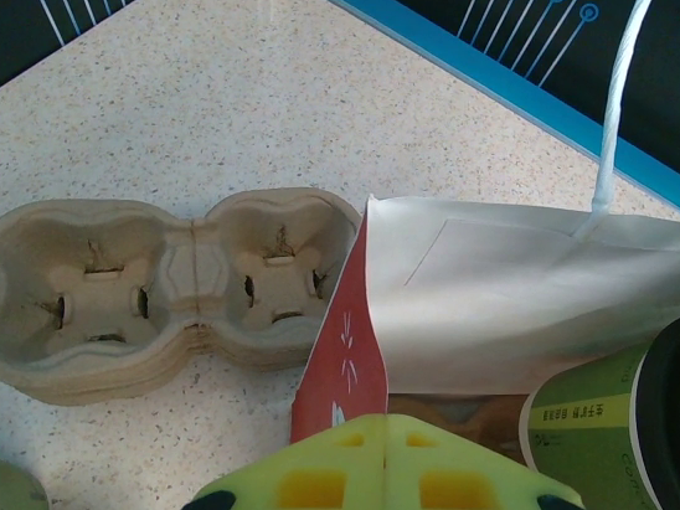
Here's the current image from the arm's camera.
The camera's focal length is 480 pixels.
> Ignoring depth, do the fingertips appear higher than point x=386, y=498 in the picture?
Yes.
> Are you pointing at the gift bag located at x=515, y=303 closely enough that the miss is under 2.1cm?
no
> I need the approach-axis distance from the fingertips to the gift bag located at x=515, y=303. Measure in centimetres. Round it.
For the fingertips to be even with the gift bag located at x=515, y=303, the arm must advance 8cm.
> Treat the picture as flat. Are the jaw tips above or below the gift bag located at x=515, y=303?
The jaw tips appear below the gift bag located at x=515, y=303 in the picture.
